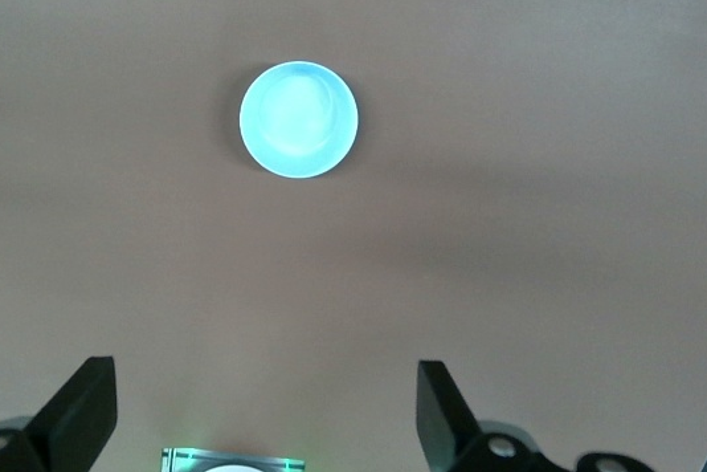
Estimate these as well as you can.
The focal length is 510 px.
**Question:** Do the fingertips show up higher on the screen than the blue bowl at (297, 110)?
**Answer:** no

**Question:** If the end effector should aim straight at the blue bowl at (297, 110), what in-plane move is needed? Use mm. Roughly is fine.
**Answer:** 6 to the right, then 94 up

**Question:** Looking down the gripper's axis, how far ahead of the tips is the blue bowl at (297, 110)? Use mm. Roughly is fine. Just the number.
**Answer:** 406

